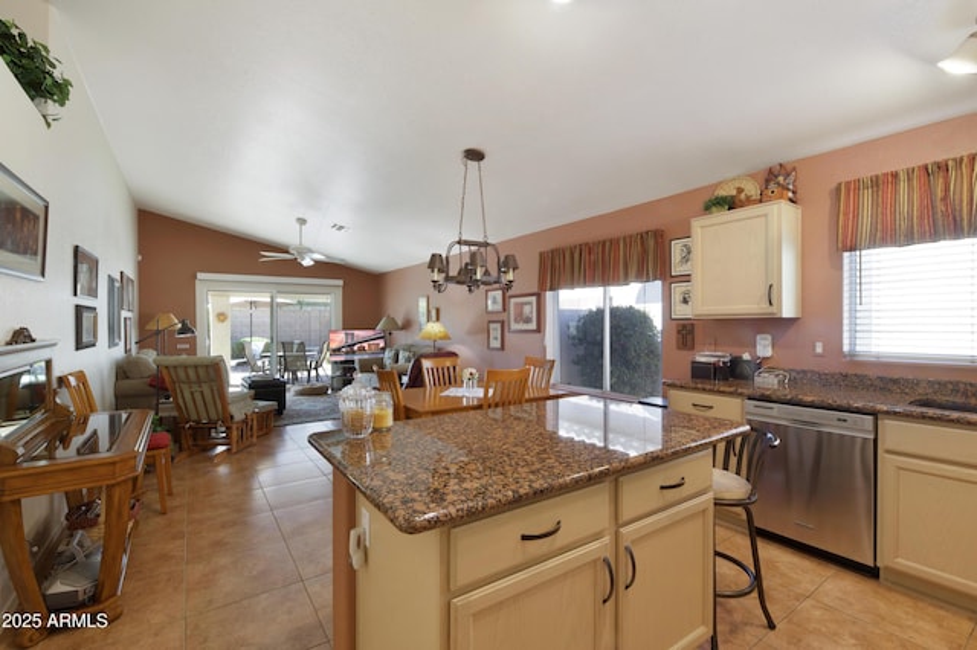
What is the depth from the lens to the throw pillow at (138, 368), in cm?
473.8
